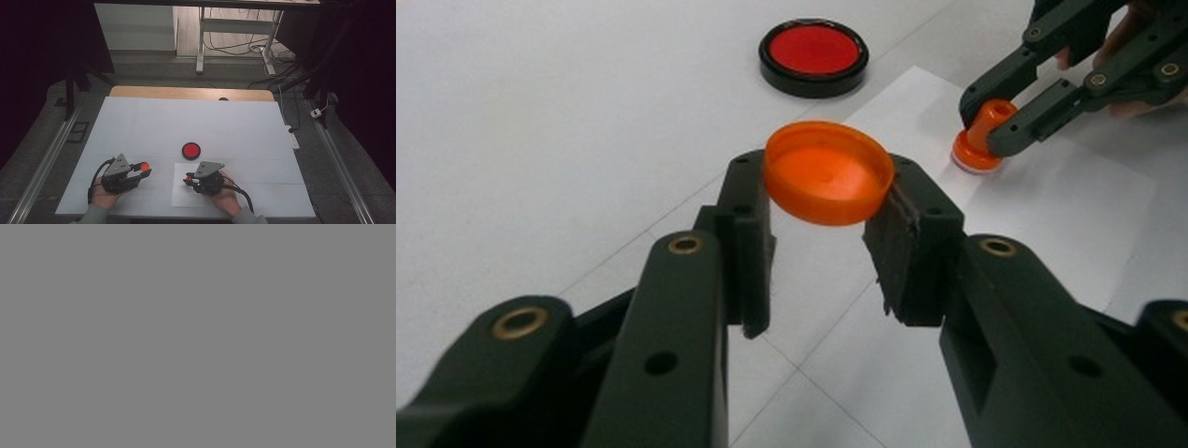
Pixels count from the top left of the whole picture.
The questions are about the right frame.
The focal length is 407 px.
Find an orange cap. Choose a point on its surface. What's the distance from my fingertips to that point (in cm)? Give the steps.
Where the fingertips would meet: at (810, 206), depth ≈ 10.8 cm
Orange cap: at (826, 172), depth ≈ 10.0 cm
Ahead = object depth - fingertip depth = 10.0 - 10.8 = -0.8 cm
Right of the fingertips ≈ 0.4 cm
Down from the fingertips ≈ -0.8 cm
Total distance = √(ahead² + right² + down²) = √((-0.8)² + 0.4² + (-0.8)²) = 1.2 cm
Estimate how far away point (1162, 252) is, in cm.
18.8
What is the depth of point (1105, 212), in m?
0.201
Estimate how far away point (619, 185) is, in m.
0.200
